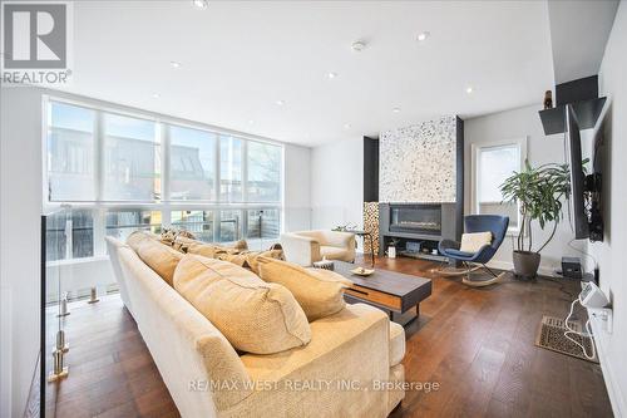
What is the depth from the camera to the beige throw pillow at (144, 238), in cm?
212.6
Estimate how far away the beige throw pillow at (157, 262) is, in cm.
146.1
